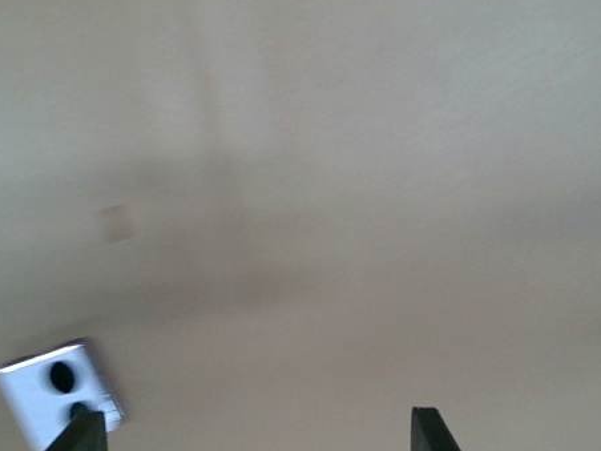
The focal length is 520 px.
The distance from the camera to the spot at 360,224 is 0.433m.
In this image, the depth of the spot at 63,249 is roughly 0.435m.
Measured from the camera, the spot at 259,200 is 0.428m away.
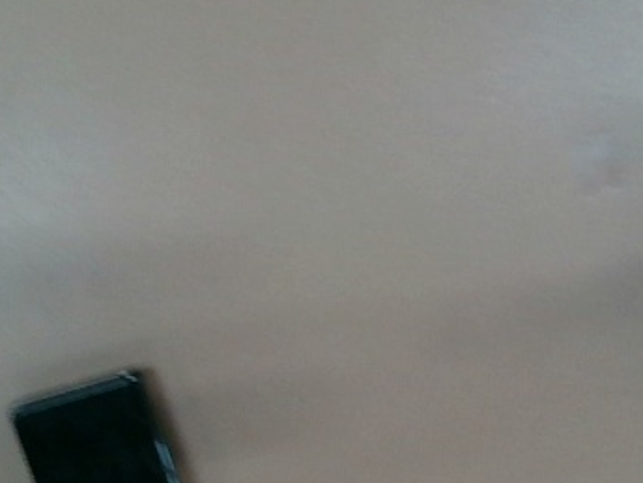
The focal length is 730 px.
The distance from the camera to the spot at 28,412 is 0.372m.
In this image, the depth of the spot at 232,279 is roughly 0.371m.
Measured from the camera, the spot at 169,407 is 0.381m away.
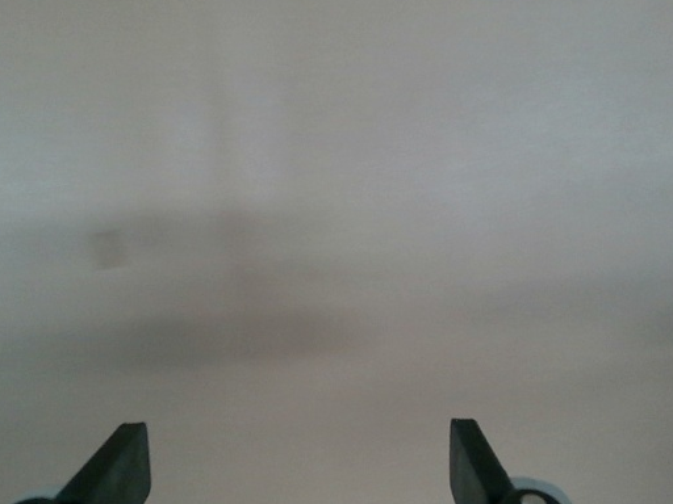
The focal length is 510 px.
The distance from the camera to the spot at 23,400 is 0.407m.
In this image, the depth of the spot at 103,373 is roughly 0.406m.
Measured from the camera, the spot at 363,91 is 0.380m away.
